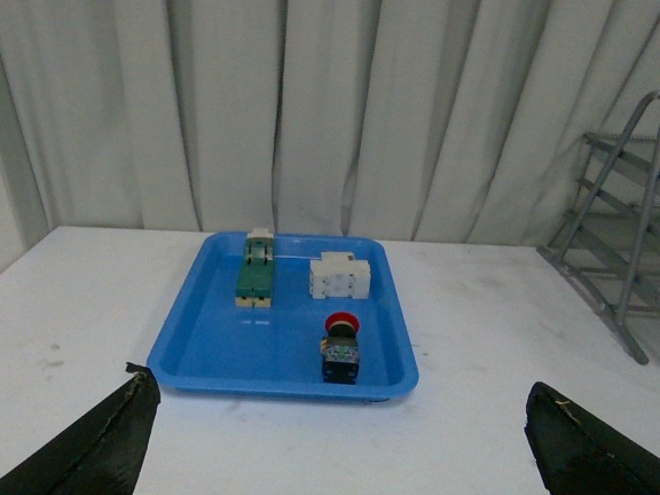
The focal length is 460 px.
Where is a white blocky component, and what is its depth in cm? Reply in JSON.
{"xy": [337, 275], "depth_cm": 58.2}
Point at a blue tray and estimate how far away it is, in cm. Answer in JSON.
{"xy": [218, 346], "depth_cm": 51.2}
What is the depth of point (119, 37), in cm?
57.1
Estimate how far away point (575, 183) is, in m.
0.675
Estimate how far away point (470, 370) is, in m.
0.490
